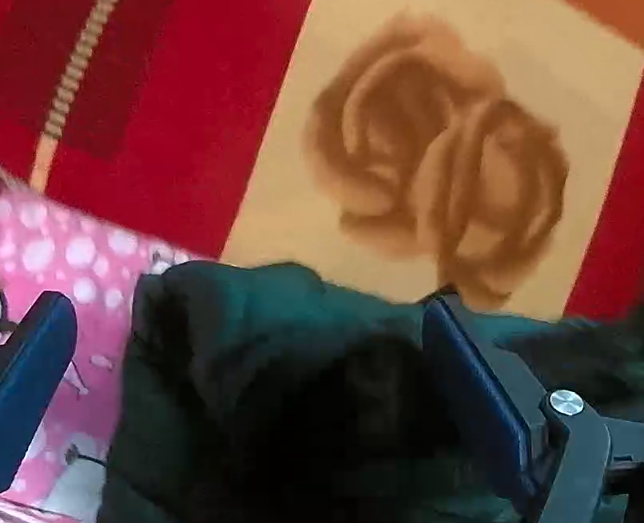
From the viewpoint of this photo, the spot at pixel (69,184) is twenty-nine centimetres away.
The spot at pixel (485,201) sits thirty-three centimetres from the camera.
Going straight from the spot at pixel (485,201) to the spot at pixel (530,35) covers twelve centimetres.
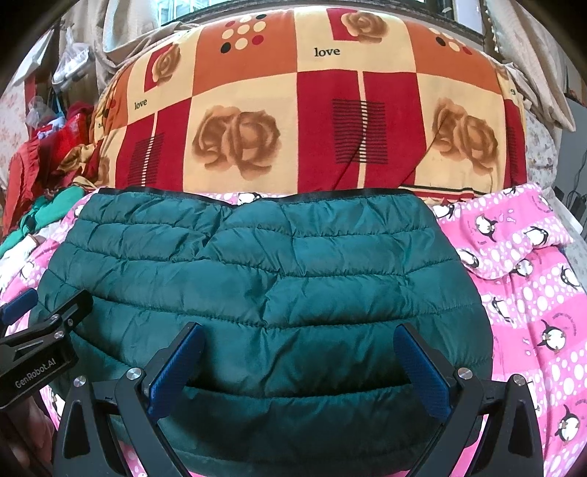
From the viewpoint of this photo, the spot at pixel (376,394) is ten centimetres away.
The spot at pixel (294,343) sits twelve centimetres from the camera.
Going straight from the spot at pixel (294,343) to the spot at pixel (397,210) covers sixteen centimetres.
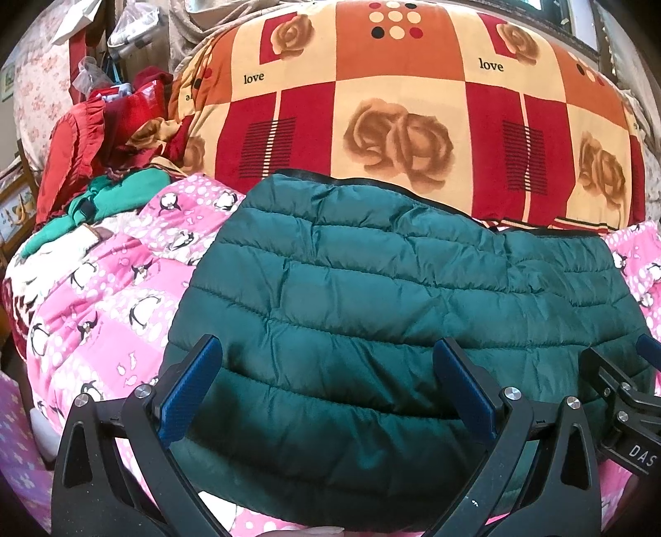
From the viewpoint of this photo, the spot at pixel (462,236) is eighteen centimetres away.
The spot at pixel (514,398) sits six centimetres from the camera.
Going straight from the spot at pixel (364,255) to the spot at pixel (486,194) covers thirty-six centimetres.
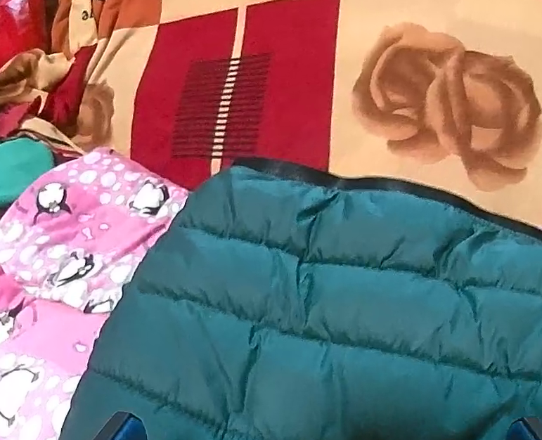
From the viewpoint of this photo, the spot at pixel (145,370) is fifteen centimetres away.
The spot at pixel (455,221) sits nineteen centimetres from the camera.
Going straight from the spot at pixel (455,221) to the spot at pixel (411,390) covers nine centimetres.
